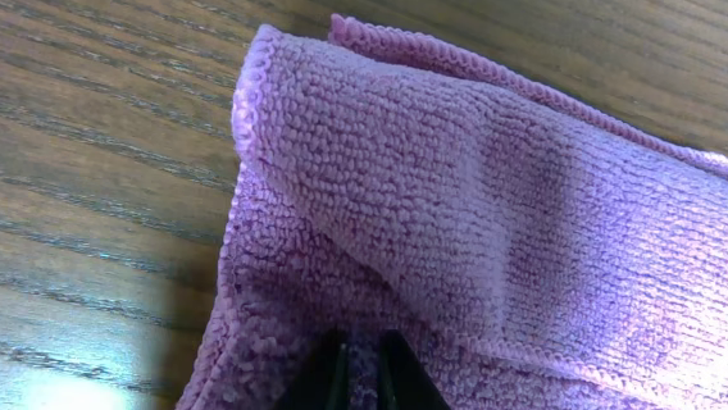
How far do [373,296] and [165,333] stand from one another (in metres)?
0.046

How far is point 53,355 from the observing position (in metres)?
0.084

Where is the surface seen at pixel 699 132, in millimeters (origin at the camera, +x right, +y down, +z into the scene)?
(109, -24, 135)

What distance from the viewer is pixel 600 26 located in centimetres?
12.7

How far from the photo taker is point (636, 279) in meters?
0.105

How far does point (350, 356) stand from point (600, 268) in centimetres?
6.5

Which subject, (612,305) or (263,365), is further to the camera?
(612,305)

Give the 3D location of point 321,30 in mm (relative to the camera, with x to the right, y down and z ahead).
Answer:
(-11, -44, 103)

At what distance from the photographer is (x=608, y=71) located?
0.127 meters

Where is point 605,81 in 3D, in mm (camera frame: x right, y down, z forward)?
(73, -38, 126)

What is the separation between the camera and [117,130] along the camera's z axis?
9.0cm

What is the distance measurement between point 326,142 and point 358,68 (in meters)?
0.017

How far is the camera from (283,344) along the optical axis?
0.084m

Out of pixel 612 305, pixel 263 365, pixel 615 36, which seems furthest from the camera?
pixel 615 36

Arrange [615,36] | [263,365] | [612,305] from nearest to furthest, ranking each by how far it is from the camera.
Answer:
[263,365] < [612,305] < [615,36]

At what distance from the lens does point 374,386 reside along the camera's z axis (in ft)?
0.293

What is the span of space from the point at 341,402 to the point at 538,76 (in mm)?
101

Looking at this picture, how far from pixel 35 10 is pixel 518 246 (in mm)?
118

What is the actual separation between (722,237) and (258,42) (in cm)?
12.7

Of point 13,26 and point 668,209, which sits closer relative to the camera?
point 13,26

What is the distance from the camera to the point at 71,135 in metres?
0.087

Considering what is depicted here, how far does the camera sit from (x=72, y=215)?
0.087 m
